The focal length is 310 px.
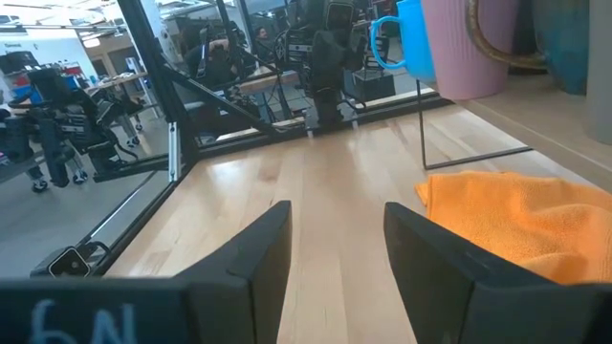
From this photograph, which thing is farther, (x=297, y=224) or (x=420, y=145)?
(x=420, y=145)

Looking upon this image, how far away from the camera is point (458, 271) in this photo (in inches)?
2.57

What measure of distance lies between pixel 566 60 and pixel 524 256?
0.526ft

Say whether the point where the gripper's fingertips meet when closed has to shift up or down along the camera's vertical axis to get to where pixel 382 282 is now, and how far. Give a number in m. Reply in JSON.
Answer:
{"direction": "down", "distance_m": 0.089}

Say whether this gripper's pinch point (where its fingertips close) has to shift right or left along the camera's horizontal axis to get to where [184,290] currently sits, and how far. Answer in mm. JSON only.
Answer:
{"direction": "left", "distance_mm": 26}

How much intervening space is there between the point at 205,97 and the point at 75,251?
16.64 inches

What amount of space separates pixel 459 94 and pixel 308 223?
9.55 inches

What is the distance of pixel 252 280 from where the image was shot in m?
0.065

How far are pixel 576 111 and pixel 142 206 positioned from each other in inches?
25.72

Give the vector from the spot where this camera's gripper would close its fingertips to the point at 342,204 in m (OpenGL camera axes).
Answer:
(0.043, -0.027, -0.339)

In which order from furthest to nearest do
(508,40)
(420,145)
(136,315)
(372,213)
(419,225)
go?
(420,145), (372,213), (508,40), (419,225), (136,315)

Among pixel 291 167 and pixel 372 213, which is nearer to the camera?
pixel 372 213

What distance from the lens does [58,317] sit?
3.6cm

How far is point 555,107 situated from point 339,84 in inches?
19.84

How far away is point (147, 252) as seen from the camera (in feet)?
1.486

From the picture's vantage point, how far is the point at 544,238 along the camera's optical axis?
0.290 metres

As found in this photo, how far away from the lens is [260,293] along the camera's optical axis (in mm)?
72

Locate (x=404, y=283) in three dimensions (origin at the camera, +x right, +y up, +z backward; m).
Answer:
(0.029, -0.032, -0.091)

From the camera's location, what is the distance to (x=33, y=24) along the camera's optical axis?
359.7 centimetres

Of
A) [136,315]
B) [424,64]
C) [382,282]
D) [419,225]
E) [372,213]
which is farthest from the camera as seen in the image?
[372,213]

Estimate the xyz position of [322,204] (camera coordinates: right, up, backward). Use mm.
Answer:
(25, -48, -458)

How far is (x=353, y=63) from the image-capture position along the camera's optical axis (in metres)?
0.556

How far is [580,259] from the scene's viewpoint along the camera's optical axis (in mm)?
253

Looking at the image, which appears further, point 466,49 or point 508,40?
point 466,49

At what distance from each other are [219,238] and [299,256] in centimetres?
13.9

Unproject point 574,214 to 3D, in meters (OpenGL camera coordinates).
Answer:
(0.255, -0.041, -0.294)

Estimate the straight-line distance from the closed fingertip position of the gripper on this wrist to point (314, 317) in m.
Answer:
0.210
